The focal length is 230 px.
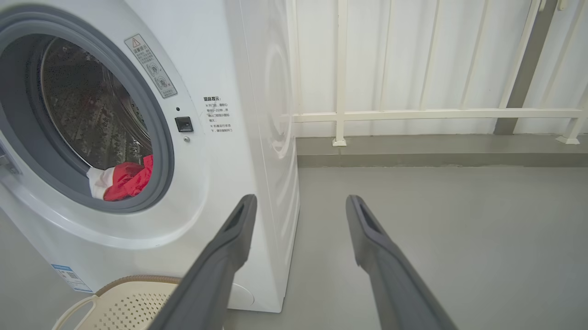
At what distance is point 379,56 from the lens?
109.4 cm

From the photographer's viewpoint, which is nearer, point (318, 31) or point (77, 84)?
point (77, 84)

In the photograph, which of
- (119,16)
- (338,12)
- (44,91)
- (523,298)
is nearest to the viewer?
(119,16)

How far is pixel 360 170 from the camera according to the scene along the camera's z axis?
3.732 ft

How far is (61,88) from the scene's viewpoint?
1.572ft

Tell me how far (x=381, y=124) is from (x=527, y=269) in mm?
909

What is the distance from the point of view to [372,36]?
3.485 ft

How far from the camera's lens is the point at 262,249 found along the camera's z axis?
409mm

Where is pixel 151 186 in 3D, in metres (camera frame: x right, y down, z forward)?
(-0.242, 0.008, 0.389)

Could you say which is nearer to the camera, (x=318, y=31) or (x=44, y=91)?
(x=44, y=91)

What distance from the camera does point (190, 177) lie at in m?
0.370

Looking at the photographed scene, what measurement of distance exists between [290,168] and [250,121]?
1.103ft

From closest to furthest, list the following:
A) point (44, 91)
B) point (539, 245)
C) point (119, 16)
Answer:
point (119, 16) < point (44, 91) < point (539, 245)

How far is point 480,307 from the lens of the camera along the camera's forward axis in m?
0.512

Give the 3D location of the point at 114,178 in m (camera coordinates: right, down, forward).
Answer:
(-0.375, -0.008, 0.473)

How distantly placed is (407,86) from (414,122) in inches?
8.39

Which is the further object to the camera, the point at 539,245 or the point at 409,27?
the point at 409,27

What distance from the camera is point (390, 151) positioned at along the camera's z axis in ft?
3.707

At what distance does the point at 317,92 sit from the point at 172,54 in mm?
1028

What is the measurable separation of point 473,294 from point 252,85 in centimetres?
69.6

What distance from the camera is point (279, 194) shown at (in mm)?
496

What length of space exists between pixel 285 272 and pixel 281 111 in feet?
1.279

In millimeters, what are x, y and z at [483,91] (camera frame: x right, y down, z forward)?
(970, -455, 1095)
